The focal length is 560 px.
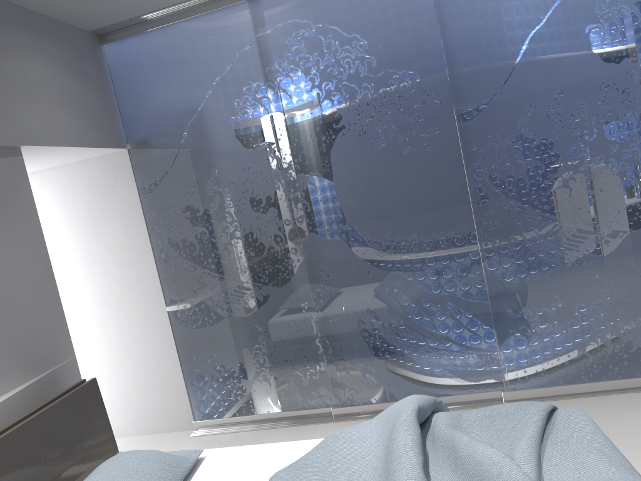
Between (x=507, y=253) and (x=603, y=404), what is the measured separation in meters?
0.97

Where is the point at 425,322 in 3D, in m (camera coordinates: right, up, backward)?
(0.64, -0.50, -3.38)

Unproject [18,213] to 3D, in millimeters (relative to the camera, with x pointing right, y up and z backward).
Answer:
(-1464, 132, -2691)

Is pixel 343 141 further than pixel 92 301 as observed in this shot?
No

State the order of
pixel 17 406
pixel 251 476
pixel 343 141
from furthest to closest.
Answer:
pixel 343 141
pixel 17 406
pixel 251 476

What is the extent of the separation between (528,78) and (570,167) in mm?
540

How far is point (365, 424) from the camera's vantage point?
2401 millimetres

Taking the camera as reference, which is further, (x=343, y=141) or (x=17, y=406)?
(x=343, y=141)

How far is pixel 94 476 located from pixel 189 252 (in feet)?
5.76

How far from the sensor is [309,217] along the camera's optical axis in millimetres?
3447

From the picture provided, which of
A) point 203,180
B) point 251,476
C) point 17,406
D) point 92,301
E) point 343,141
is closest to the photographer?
point 251,476

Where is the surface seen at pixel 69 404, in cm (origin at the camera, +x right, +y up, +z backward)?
(-112, -74, -249)

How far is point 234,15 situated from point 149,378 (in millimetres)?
2506

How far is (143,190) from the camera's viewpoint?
3699 millimetres

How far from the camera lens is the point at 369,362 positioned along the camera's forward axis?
350cm

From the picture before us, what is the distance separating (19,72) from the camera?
282 cm

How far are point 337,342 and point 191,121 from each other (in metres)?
1.69

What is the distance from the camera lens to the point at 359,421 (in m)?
3.50

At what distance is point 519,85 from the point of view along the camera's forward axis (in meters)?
3.05

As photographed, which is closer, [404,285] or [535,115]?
[535,115]

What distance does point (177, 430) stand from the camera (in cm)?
395

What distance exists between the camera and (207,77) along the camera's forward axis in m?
3.49

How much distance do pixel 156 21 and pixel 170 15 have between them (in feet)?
0.35
